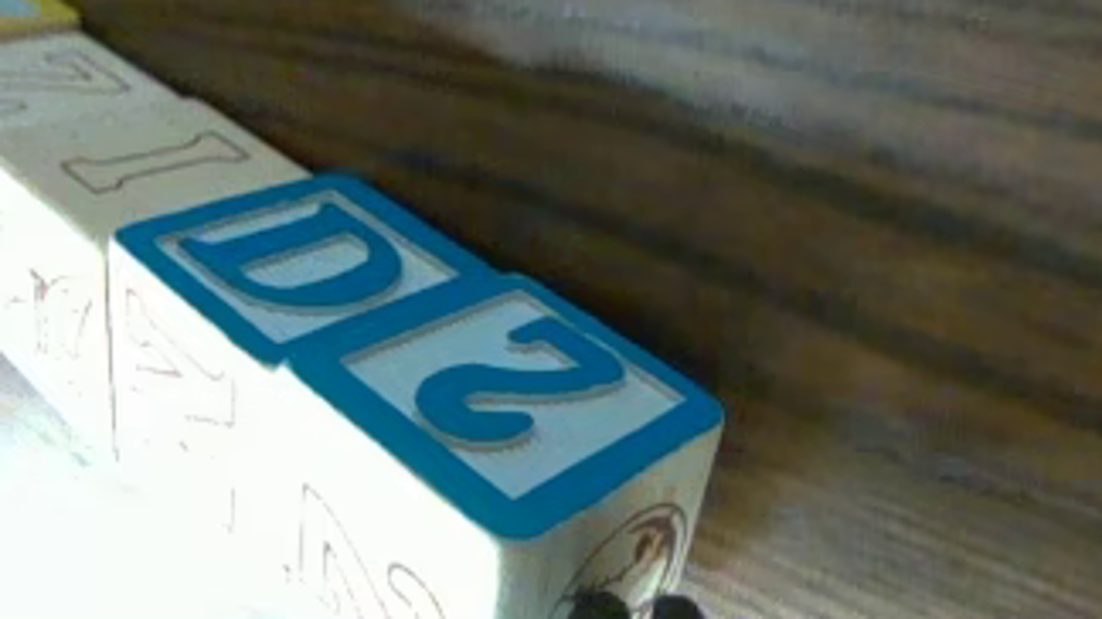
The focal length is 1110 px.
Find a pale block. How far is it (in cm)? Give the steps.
Position in the image: (90, 175)
Endpoints: (3, 350), (185, 103)
Span in the image = sqrt((185 - 3)^2 + (350 - 103)^2) = 307 px
Actual span: about 3.9 cm
Depth = focal length * actual span / span in the image = 1110 * 3.9 / 307 = 14.1 cm
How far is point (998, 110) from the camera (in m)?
0.086
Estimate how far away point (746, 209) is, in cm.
10.3
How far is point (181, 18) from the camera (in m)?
0.155
